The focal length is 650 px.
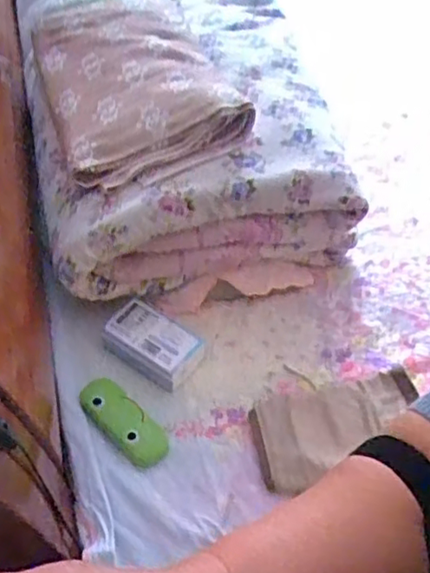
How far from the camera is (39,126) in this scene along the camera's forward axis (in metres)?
1.170

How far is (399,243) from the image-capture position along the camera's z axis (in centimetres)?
121.0

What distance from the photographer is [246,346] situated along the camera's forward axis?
1.067m

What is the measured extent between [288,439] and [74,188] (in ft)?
1.643

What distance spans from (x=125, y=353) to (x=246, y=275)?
245mm

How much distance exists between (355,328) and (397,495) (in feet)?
2.533

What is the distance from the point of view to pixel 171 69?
1066mm

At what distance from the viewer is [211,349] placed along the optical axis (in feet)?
3.448

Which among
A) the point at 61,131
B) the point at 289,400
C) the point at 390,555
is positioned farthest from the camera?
the point at 61,131

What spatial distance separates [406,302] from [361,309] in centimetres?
8.1

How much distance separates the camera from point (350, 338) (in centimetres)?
108.5

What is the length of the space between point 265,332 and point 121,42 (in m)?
0.563

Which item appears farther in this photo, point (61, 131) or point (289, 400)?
point (61, 131)

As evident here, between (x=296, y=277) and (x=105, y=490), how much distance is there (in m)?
0.493

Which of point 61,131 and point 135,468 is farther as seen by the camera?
point 61,131

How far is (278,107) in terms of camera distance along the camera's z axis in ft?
3.499

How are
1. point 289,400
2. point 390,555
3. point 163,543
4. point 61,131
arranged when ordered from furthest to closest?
1. point 61,131
2. point 289,400
3. point 163,543
4. point 390,555

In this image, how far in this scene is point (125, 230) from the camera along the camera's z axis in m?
0.957

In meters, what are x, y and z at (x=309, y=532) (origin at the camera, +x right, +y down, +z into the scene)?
(0.047, 0.121, 0.316)

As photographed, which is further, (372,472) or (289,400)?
(289,400)

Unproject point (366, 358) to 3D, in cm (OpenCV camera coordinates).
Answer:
(24.4, 11.7, 105.8)

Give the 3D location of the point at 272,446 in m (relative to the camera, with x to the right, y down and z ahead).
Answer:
(0.082, 0.229, 0.919)

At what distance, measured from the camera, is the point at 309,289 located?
1.161 m
